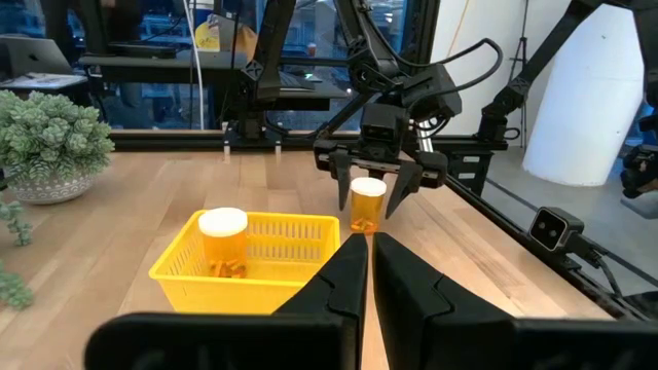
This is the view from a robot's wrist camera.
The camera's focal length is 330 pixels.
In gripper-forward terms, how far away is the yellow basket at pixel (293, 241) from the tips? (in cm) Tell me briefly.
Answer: 22.5 centimetres more.
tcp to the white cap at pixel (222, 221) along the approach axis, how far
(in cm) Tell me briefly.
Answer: 18.9 centimetres forward.
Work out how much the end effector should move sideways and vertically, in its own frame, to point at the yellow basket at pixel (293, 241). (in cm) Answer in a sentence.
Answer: The gripper should go 5.3 centimetres left and 12.3 centimetres down.
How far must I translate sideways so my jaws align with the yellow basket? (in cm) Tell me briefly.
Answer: 5.3 centimetres left, approximately.
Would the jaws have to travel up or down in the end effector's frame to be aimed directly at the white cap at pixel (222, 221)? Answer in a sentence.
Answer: To aim directly at the white cap at pixel (222, 221), the end effector must shift, in its own frame, down.
